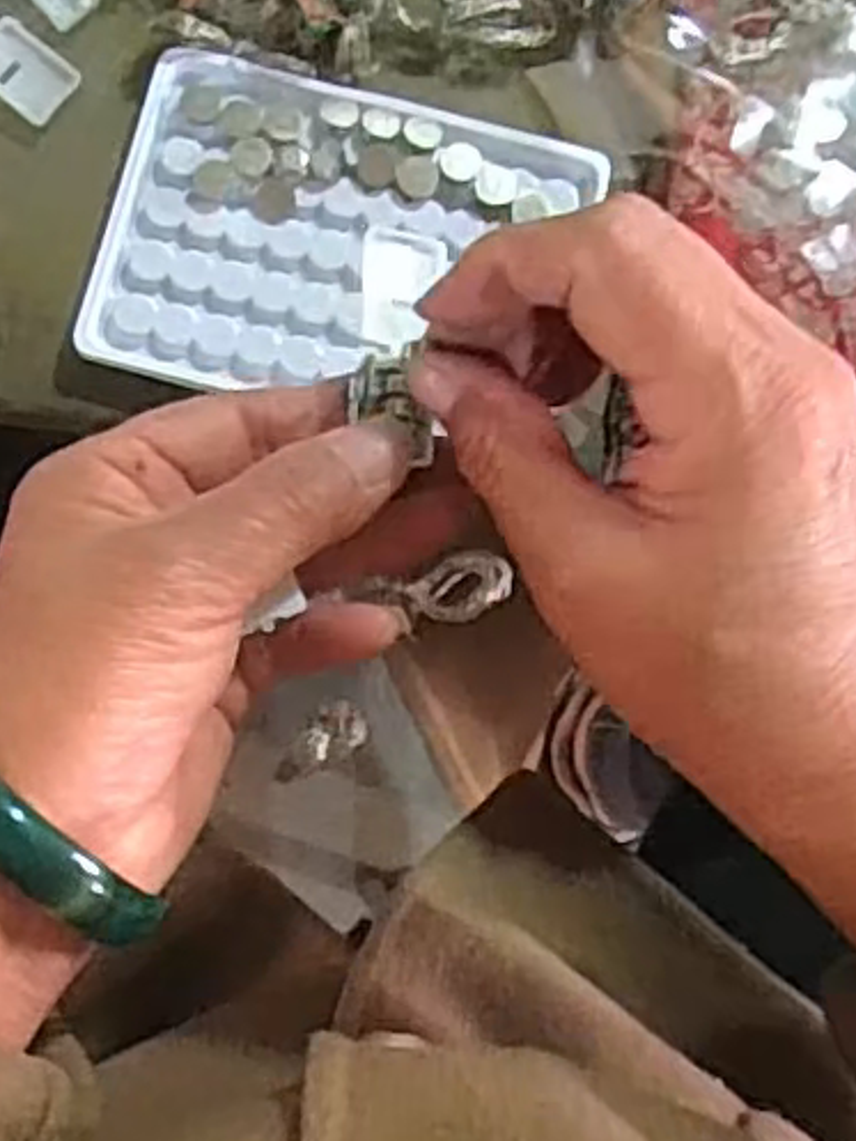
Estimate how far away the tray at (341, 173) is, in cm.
35.1
